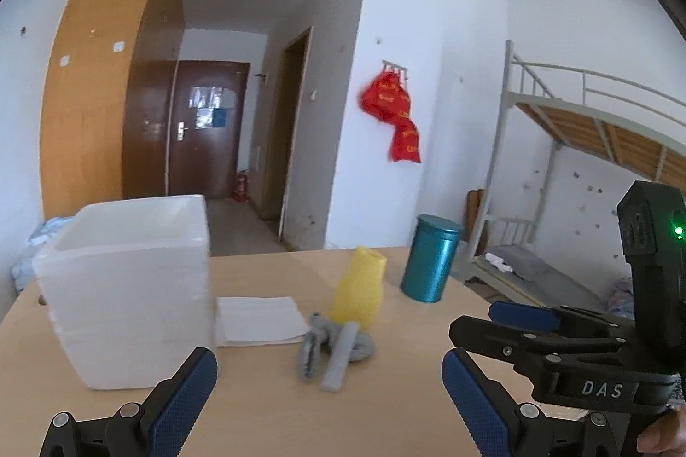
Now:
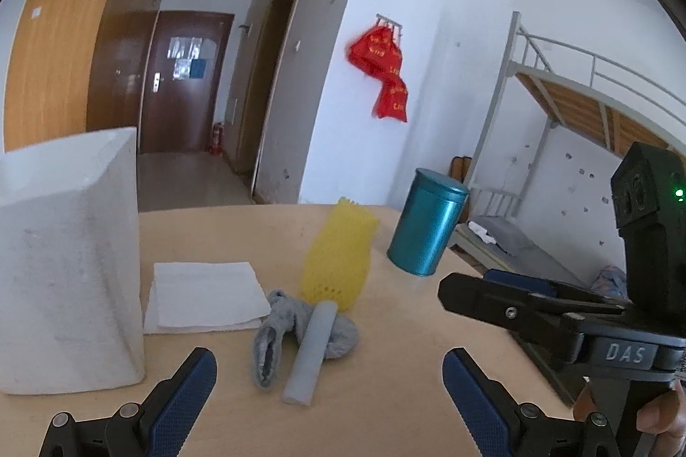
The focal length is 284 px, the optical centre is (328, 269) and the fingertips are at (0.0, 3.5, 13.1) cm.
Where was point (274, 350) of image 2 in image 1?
[314, 352]
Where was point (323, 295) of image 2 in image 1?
[349, 317]
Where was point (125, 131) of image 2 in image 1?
[196, 200]
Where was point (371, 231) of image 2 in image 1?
[383, 270]
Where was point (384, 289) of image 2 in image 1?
[396, 313]
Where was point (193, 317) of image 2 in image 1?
[251, 334]
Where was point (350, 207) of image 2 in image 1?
[366, 252]
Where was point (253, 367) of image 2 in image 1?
[299, 366]
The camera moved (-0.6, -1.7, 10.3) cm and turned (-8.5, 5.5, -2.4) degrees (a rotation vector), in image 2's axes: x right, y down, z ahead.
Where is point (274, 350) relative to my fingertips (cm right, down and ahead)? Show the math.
In image 1: (314, 352)
Lens distortion: small
With the camera's turn undone = (314, 352) rotated by (8.5, -5.5, 2.4) degrees = (285, 307)
Shift in y = 307 - 350 = -43 px
Pixels from centre = 307 - 269 = 38 px
Depth = (focal length * move down - pixels from centre * move ahead) / shift = (284 * (-1.7) - 38 * 10.3) / (-43) = (-482.8 - 391.4) / (-43) = -874.2 / (-43) = 20.3 cm
Right of the camera: about -4.0 cm
Down from the camera: about 6.1 cm
Offset = (right, down, depth) - fingertips = (-4.0, 6.1, 20.3) - (0.0, 3.5, 13.1) = (-4.0, 2.6, 7.2) cm
Between the fingers? no
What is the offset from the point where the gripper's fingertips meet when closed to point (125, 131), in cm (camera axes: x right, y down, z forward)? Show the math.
In image 1: (196, 200)
Lens distortion: too large to triangulate
Depth by eye: about 18.6 cm
Right of the camera: about -18.4 cm
Down from the camera: about -12.5 cm
Offset = (right, down, depth) - fingertips = (-18.4, -12.5, 18.6) - (0.0, 3.5, 13.1) = (-18.4, -16.0, 5.5) cm
Between the fingers? no
